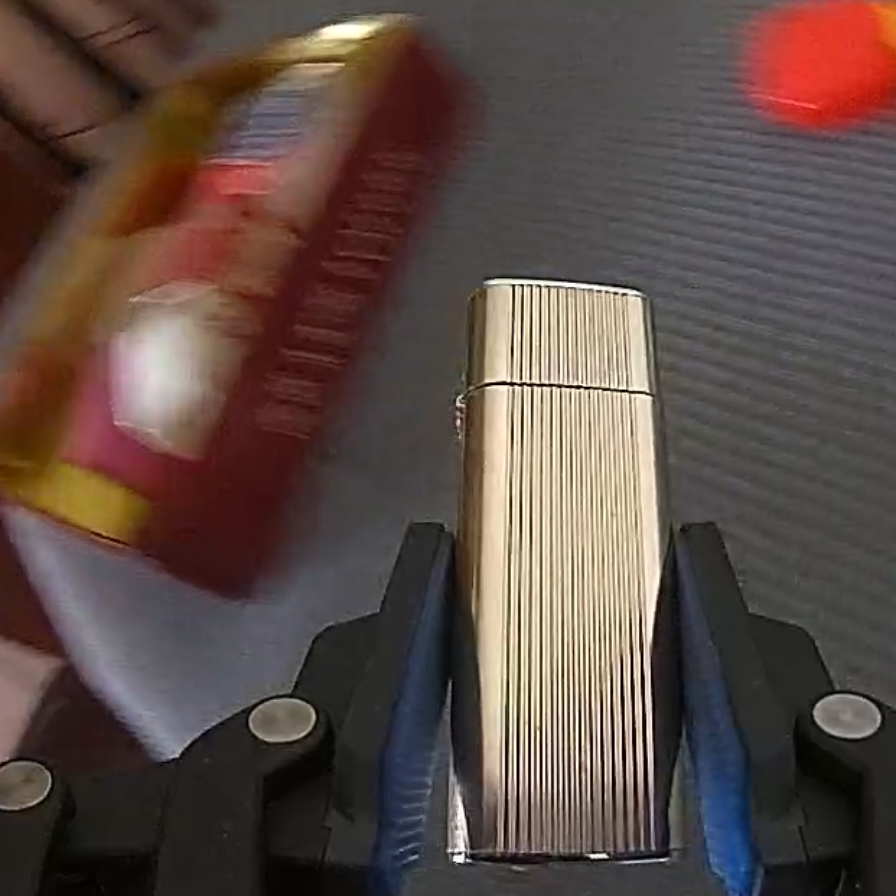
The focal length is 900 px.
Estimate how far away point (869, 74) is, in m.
0.261
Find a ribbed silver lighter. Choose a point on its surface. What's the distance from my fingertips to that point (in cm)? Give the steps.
Where the fingertips would meet: at (564, 568), depth ~ 12.9 cm
Ribbed silver lighter: at (567, 680), depth ~ 9.8 cm
Ahead = object depth - fingertip depth = 9.8 - 12.9 = -3.1 cm
Right of the fingertips ~ 0.0 cm
Down from the fingertips ~ 0.5 cm
Total distance = sqrt(ahead**2 + right**2 + down**2) = sqrt((-3.1)**2 + 0.0**2 + 0.5**2) = 3.1 cm
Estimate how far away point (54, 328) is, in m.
0.387
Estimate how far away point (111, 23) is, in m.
0.840
